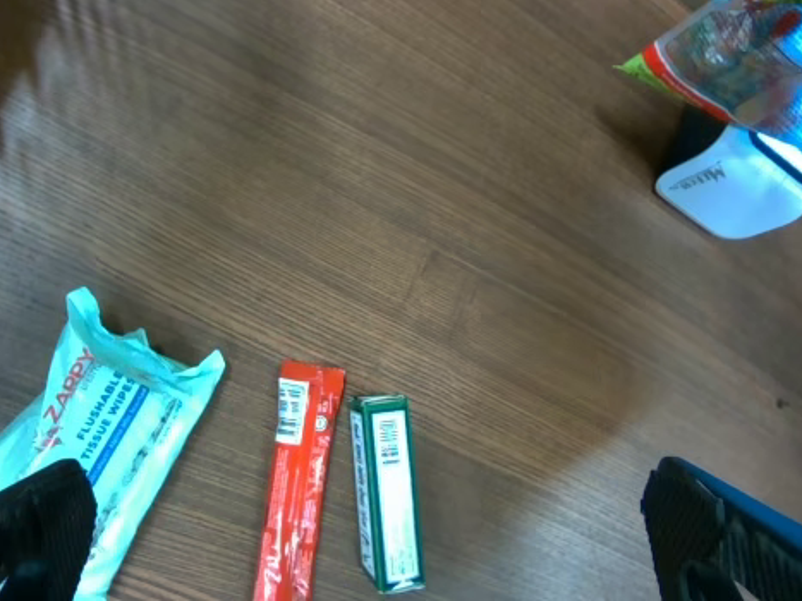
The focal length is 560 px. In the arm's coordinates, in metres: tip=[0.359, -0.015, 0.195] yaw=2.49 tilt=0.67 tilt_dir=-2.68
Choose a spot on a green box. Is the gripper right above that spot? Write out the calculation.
Green box: at (388, 507)
Where the gripper would land: (237, 406)
Error right in the image ≈ 0.071 m
Error up in the image ≈ -0.047 m
Image right, in the arm's axes = (cos(yaw), sin(yaw)) = (cos(2.49), sin(2.49)) = (-0.795, 0.606)
Image up, in the arm's axes = (-sin(yaw), cos(yaw)) = (-0.606, -0.795)
Move = error right × image right + error up × image up = 0.071 × (-0.795, 0.606) + (-0.047) × (-0.606, -0.795) = (-0.028, 0.080) m
Goal = tip + move = (0.359, -0.015) + (-0.028, 0.080) = (0.331, 0.065) m
Distance to move = √((-0.028)² + 0.080²) = 0.085 m
Lined up (within 0.02 m)? 0.085 ≥ 0.02, so no
